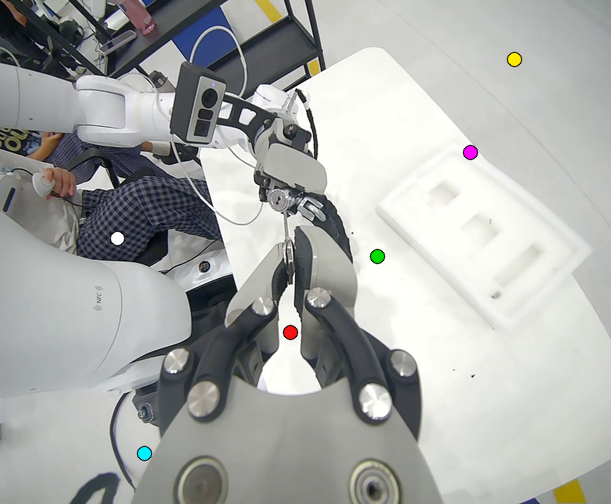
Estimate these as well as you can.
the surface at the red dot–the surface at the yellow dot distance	180.6 centimeters
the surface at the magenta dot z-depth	42.5 centimeters
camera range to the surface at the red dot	48.0 centimeters
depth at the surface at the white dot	73.4 centimeters
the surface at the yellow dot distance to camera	109.1 centimeters
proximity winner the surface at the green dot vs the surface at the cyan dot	The surface at the green dot
